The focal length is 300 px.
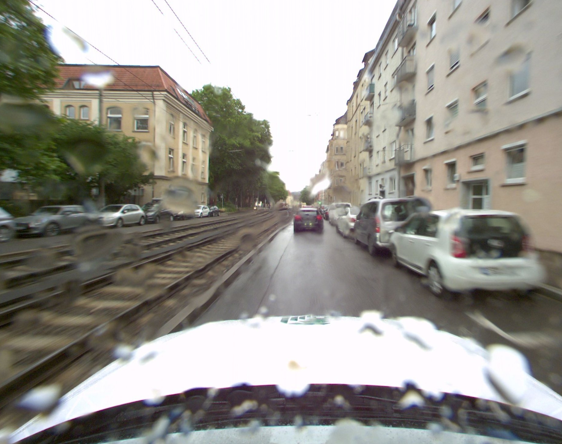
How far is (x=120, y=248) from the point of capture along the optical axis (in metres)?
10.7

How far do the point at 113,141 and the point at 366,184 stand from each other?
24.1 meters

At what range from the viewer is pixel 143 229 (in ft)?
59.2

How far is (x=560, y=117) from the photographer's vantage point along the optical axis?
287 inches

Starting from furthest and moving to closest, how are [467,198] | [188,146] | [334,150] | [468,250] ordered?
[334,150] → [188,146] → [467,198] → [468,250]

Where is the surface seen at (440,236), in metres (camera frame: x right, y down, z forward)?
(2.73, 0.24, 4.90)

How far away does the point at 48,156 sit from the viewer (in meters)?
18.3

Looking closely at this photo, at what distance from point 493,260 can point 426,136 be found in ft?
45.6

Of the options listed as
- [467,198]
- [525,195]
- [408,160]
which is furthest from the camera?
[408,160]

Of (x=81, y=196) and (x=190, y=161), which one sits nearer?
(x=81, y=196)

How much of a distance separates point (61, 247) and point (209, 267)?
576cm

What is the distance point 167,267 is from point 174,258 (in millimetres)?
1171

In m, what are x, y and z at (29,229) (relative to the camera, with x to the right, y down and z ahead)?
(-10.83, 0.29, 13.65)

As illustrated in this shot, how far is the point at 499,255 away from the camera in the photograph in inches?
173

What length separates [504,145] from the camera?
372 inches

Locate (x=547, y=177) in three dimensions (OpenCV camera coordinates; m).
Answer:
(7.52, -1.24, 7.77)

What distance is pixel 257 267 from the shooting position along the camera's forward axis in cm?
738

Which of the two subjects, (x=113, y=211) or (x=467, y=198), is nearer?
(x=467, y=198)

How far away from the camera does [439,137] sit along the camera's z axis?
567 inches

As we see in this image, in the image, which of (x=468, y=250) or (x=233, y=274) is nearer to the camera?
(x=468, y=250)

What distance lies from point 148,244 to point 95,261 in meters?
4.18

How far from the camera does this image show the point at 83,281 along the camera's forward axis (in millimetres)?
5990

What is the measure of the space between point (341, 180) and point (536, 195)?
5496cm
